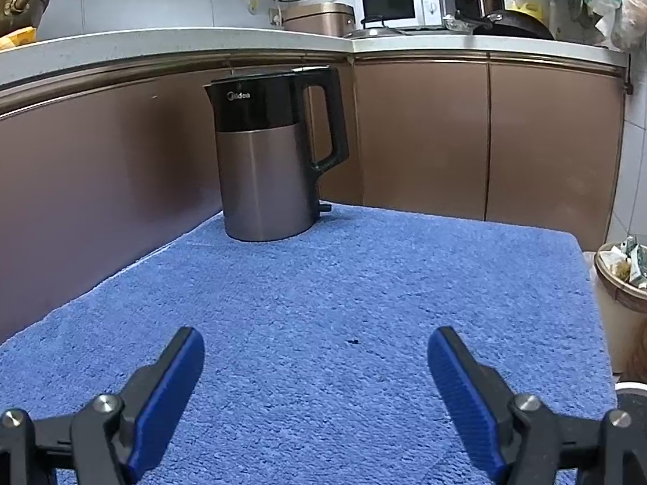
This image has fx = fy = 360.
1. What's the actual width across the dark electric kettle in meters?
That'd be about 0.19 metres.
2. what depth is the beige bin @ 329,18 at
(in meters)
Roughly 1.30 metres.
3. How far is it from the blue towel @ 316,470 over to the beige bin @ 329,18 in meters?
That's roughly 1.53 metres.
